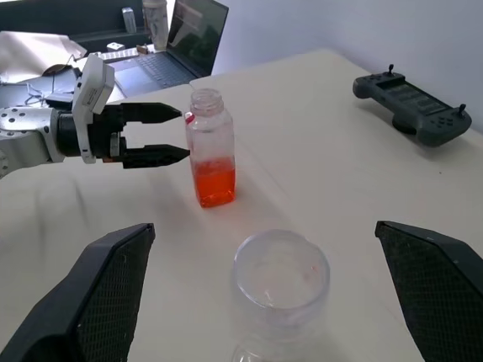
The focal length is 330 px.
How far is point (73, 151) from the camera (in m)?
0.401
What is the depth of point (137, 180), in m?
0.512
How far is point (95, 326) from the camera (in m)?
0.063
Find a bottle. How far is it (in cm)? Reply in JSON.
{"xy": [208, 121], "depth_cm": 38.8}
